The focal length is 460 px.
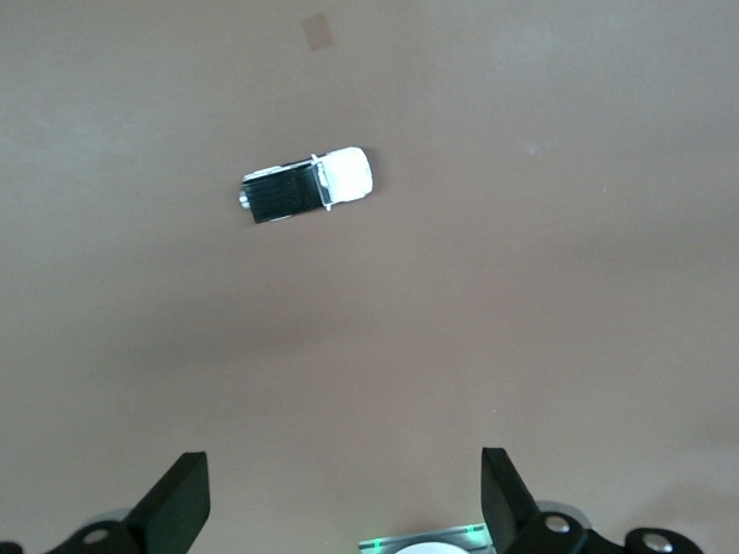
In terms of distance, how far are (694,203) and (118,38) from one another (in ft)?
2.031

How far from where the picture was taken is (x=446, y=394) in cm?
57.1

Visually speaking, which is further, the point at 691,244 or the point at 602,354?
the point at 602,354

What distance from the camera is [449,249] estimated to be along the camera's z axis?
1.688ft

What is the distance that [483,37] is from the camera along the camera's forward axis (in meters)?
0.449

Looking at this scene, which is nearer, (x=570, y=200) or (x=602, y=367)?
(x=570, y=200)

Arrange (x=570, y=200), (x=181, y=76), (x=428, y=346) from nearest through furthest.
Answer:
(x=181, y=76) < (x=570, y=200) < (x=428, y=346)

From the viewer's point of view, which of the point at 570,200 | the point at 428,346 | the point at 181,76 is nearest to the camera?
the point at 181,76

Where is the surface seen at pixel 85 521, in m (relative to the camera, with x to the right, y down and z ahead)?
(-0.392, 0.337, 0.632)

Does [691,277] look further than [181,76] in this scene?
Yes

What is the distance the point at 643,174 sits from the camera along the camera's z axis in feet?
1.599

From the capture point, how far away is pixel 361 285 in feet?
1.732

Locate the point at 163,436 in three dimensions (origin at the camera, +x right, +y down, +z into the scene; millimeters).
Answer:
(-264, 206, 591)

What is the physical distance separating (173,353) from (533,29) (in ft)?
1.730

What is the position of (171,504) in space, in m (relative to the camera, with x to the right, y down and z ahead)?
(-0.053, 0.061, 0.123)

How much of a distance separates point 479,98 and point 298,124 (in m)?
0.186

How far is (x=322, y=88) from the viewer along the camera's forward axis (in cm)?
46.6

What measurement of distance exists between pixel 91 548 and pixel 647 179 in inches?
21.82

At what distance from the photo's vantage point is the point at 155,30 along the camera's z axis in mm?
450

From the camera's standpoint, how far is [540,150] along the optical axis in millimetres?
481

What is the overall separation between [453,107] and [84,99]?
0.373 meters

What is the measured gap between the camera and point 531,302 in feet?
1.748
